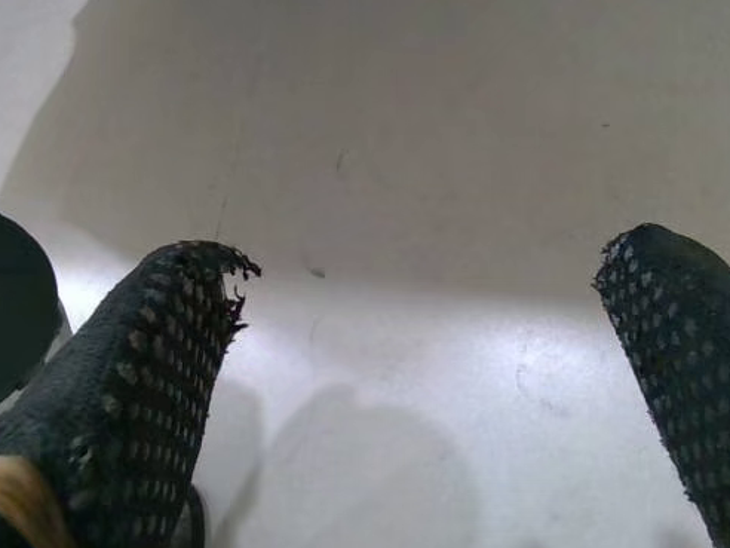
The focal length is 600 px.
### The spot at pixel column 401, row 303 is how far from the camera (cm)? Leave out the unit.
45.3

### dist the spot at pixel column 187, row 483 to the spot at pixel column 401, row 303 (cm)? Leave out the unit.
38.1

### If I'm looking through this camera, how far away is the spot at pixel column 319, row 265 (cm)? Leave out the unit.
48.6

### depth of the spot at pixel column 665, row 370
(in cm) Leave out the unit.
8.1

### How much distance separates the camera from the spot at pixel column 21, row 348 (cm)? Leave out the unit.
27.1

### what depth is the spot at pixel column 187, row 483 at
(in cm) Leave out the unit.
7.6

### Does the camera see the spot at pixel column 221, row 287 from a shorter distance than the spot at pixel column 149, row 467? True or false?
False.

